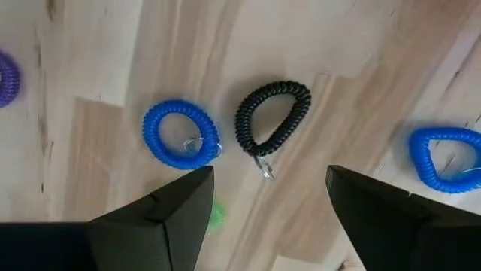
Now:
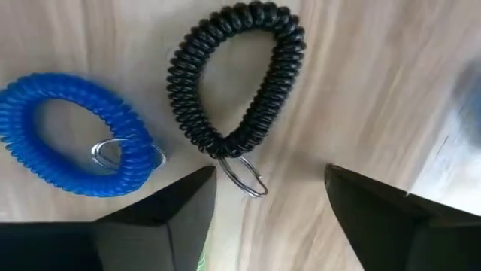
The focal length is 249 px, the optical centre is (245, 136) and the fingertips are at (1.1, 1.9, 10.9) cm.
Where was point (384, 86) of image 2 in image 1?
[350, 129]
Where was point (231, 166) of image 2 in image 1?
[259, 161]
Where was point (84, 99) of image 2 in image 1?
[193, 116]
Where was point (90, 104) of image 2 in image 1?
[195, 118]
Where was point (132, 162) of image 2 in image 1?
[205, 152]
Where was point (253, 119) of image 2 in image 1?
[276, 137]
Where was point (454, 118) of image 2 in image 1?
[389, 154]
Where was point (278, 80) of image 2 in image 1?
[292, 120]
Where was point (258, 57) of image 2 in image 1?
[285, 106]
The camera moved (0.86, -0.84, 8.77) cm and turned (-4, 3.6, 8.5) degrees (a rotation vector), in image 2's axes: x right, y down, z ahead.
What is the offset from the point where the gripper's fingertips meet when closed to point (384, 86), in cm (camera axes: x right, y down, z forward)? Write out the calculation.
In image 1: (350, 129)
Lens distortion: small
Without the rotation = (350, 129) rotated by (4, -3.6, -8.5) degrees = (329, 98)
Parallax in x = 329 - 384 = -55 px
Pixels from centre = 329 - 245 = 84 px
Depth = (focal length * move right - pixels from centre * move ahead) / parallax = (249 * 0.86 - 84 * 8.77) / (-55) = (214.14 - 736.68) / (-55) = -522.54 / (-55) = 9.5 cm
Right of the camera = (x - centre x) * depth / focal length = (384 - 245) * 9.5 / 249 = 5.3 cm
Down from the camera = (y - centre y) * depth / focal length = (86 - 136) * 9.5 / 249 = -1.9 cm
From the fingertips = (right, down, depth) - fingertips = (5.3, -1.9, 9.5) - (1.1, 1.9, 10.9) = (4.2, -3.8, -1.4) cm
Would closing now pinch that exact spot? no
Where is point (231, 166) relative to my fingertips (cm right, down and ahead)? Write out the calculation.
In image 1: (259, 161)
Lens distortion: small
Without the rotation = (259, 161) rotated by (4, -3.6, -8.5) degrees = (246, 142)
Parallax in y = 142 - 166 = -24 px
Pixels from centre = 142 - 136 = 6 px
Depth = (focal length * move down - pixels from centre * move ahead) / parallax = (249 * (-0.84) - 6 * 8.77) / (-24) = (-209.16 - 52.62) / (-24) = -261.78 / (-24) = 10.9 cm
Right of the camera = (x - centre x) * depth / focal length = (231 - 245) * 10.9 / 249 = -0.6 cm
Down from the camera = (y - centre y) * depth / focal length = (166 - 136) * 10.9 / 249 = 1.3 cm
From the fingertips = (right, down, depth) - fingertips = (-0.6, 1.3, 10.9) - (1.1, 1.9, 10.9) = (-1.7, -0.6, 0.0) cm
Would closing now pinch that exact spot? yes
